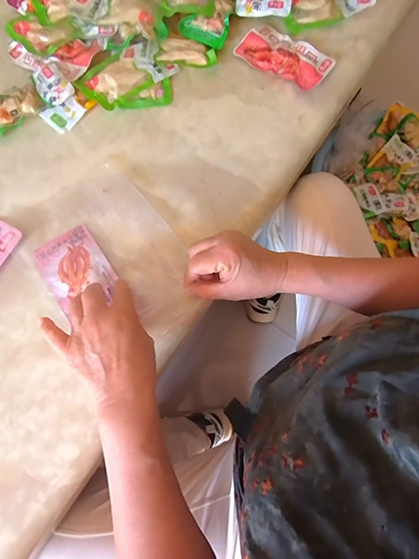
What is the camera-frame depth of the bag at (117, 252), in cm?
41.2
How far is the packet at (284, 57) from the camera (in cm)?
50.6
